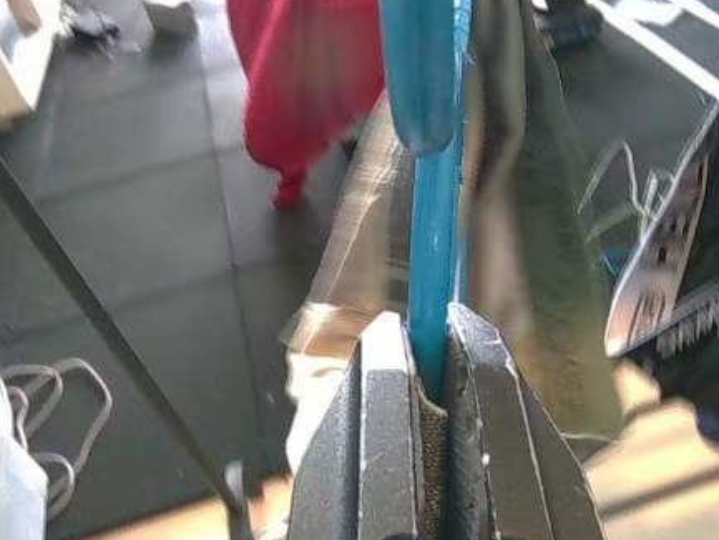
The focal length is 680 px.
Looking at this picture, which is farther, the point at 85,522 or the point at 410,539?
the point at 85,522

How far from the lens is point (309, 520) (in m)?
0.070

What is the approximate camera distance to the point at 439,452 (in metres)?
0.086

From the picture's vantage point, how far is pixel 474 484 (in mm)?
74

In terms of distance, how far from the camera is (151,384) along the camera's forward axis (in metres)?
0.702

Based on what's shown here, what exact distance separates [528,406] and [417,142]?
0.034m

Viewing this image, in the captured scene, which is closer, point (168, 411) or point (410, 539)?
point (410, 539)

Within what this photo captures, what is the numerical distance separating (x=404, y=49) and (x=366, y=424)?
0.138 ft

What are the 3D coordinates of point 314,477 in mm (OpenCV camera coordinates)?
(-5, 22, 74)

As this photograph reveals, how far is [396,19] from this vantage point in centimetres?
7.1

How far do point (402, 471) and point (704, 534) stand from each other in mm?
950

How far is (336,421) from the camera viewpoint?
0.261 ft

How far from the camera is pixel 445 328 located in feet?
0.314

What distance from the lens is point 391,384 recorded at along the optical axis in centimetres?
8.3

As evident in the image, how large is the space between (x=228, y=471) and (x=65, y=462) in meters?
0.319

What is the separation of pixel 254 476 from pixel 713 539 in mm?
623

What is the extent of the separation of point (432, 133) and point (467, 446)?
37 mm

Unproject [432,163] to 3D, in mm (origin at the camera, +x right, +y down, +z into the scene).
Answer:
(9, -14, 86)

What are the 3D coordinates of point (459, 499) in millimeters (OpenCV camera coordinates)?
(11, 26, 78)

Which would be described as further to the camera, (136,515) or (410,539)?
(136,515)

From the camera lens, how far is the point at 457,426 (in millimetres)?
84
